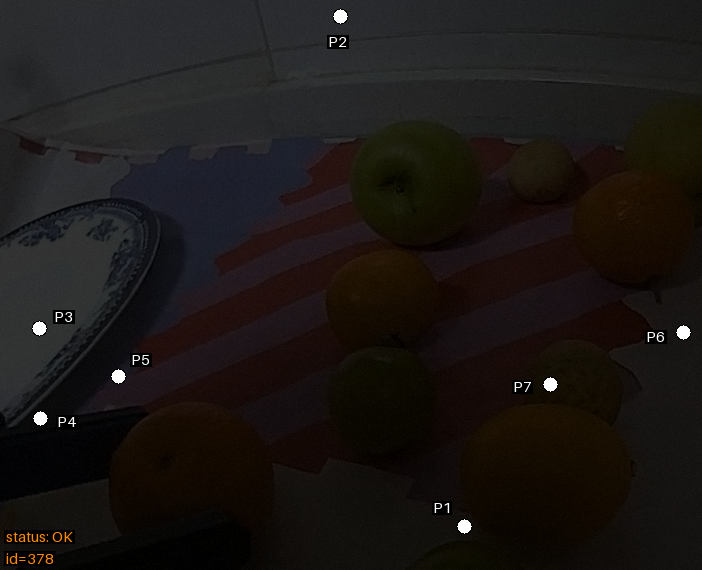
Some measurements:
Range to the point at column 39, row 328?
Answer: 27.1 cm
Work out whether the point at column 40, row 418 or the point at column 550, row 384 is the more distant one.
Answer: the point at column 40, row 418
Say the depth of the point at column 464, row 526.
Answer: 14.1 cm
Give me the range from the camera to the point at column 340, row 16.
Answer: 31.0 cm
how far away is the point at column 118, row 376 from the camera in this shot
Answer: 22.8 cm
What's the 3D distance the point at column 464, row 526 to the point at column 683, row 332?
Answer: 9.5 cm
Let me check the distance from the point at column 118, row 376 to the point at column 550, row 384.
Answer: 16.0 cm
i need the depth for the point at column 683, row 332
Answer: 17.6 cm
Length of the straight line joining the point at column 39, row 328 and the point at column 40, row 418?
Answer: 7.0 cm
